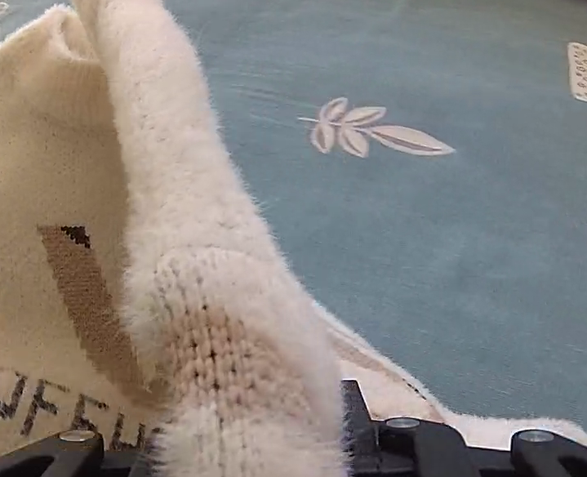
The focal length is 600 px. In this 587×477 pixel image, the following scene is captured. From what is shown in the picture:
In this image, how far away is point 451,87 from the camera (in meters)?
0.525

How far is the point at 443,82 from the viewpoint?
531 millimetres

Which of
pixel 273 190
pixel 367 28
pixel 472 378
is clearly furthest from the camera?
pixel 367 28

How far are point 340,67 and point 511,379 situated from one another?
34.2cm

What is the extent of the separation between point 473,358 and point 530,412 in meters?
0.044

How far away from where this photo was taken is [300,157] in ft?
1.480

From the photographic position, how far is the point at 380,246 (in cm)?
38.4

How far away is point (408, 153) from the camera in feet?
1.492

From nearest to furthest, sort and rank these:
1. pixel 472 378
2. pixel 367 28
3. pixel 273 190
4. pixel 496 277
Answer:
pixel 472 378 < pixel 496 277 < pixel 273 190 < pixel 367 28

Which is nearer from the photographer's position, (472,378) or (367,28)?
(472,378)

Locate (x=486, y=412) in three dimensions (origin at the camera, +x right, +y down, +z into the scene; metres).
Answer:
(0.100, 0.091, 0.299)

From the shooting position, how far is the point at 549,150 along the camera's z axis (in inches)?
18.22

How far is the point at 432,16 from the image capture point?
0.639 meters

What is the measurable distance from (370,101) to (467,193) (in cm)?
13.2

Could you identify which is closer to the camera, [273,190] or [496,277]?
[496,277]

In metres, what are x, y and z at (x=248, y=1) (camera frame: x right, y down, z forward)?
(-0.052, -0.269, 0.655)

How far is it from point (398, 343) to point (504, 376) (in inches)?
2.45

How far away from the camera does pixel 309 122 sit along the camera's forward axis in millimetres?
481

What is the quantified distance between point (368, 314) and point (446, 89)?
0.876 feet

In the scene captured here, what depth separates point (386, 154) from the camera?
45.3cm

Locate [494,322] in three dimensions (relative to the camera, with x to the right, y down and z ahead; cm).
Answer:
(11.7, 4.8, 34.0)

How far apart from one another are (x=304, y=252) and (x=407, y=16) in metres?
0.382
